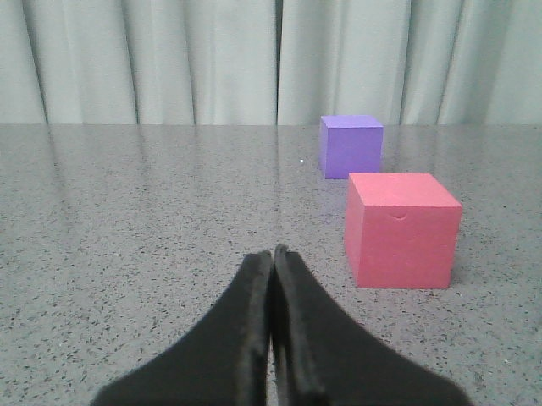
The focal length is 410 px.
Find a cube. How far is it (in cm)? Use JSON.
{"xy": [403, 216], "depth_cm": 25.5}
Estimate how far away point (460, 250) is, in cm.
32.1
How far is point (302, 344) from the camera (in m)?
0.072
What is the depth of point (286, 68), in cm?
69.7
